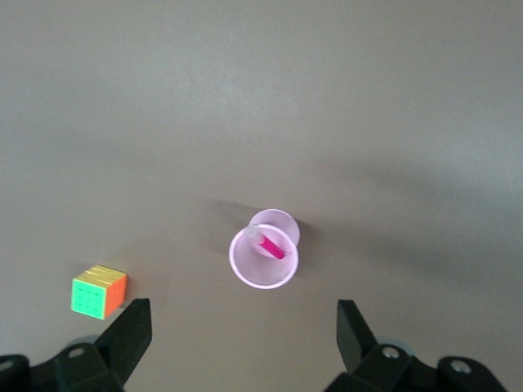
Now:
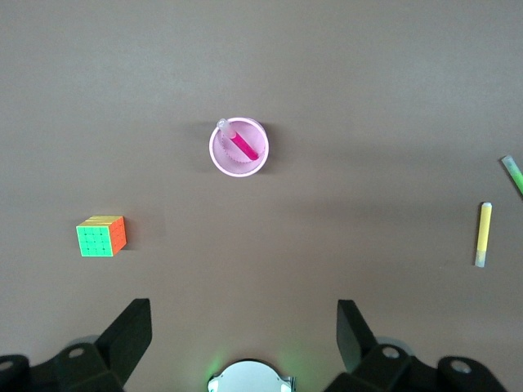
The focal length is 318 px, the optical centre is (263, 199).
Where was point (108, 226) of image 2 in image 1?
[106, 288]
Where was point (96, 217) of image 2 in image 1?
[99, 269]
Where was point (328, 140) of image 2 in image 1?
[368, 257]
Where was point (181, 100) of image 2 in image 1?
[215, 175]
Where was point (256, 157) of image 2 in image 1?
[281, 256]
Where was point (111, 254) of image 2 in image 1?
[102, 316]
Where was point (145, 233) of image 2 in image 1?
[145, 297]
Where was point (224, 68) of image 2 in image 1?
[270, 153]
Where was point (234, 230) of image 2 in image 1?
[238, 322]
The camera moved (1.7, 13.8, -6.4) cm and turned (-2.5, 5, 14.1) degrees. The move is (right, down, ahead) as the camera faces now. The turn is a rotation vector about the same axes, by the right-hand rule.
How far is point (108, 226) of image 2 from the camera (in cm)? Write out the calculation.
Same point in image 1: (106, 288)
Lens distortion: small
Without the rotation = (106, 288) rotated by (2.5, -5, -14.1) degrees = (99, 317)
Parallax in y = 317 - 226 = 91 px
Pixels from centre = 317 - 199 = 118 px
Depth = (focal length · move down - pixels from centre · move ahead) / parallax = (318 · 13.8 - 118 · (-6.4)) / 91 = (4388.4 - (-755.2)) / 91 = 5143.6 / 91 = 56.5 cm
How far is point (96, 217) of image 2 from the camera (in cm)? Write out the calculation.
Same point in image 1: (99, 269)
Lens distortion: small
Without the rotation = (99, 269) rotated by (2.5, -5, -14.1) degrees = (86, 300)
Parallax in y = 300 - 217 = 83 px
Pixels from centre = 300 - 199 = 101 px
Depth = (focal length · move down - pixels from centre · move ahead) / parallax = (318 · 13.8 - 101 · (-6.4)) / 83 = (4388.4 - (-646.4)) / 83 = 5034.8 / 83 = 60.7 cm
